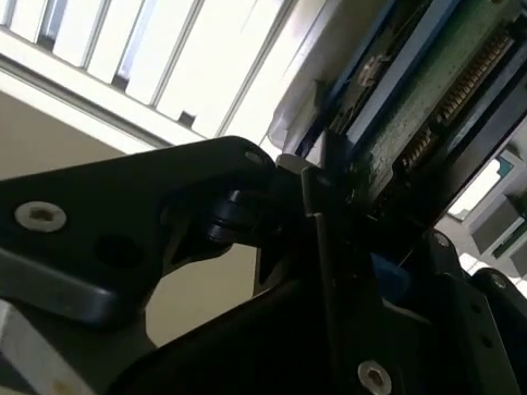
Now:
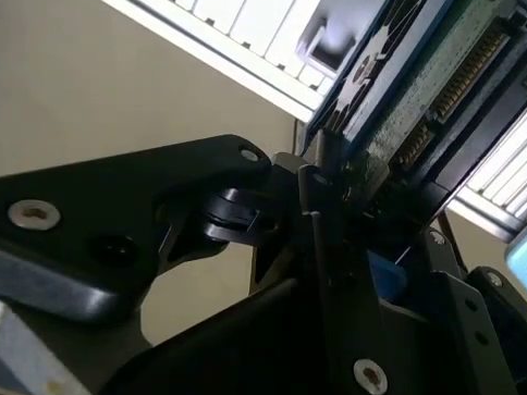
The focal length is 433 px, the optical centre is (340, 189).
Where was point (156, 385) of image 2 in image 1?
on the gripper
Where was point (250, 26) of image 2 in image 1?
[189, 93]
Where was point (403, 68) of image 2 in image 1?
moved
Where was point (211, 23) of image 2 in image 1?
[122, 87]
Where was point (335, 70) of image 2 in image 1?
hidden
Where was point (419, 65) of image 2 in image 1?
moved
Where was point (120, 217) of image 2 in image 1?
on the gripper
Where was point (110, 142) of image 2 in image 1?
hidden
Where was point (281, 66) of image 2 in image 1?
hidden
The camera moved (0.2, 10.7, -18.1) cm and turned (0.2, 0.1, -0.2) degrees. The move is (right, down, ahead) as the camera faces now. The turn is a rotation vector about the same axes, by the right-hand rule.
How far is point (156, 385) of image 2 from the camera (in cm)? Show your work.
Same point in image 1: it moves with the camera, so can't triangulate
Depth by eye ~ 5.8 cm
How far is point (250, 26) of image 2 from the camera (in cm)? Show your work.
Same point in image 1: (189, 93)
Lens distortion: small
Without the rotation = (189, 93) rotated by (-0.2, -0.1, 0.2) degrees = (189, 94)
Parallax in y = 94 - 26 = 68 px
Pixels from centre = 94 - 189 = -95 px
Depth = (focal length * move down - pixels from centre * move ahead) / parallax = (433 * 10.7 - (-95) * (-18.1)) / 68 = (4633.1 - 1719.5) / 68 = 2913.6 / 68 = 42.8 cm
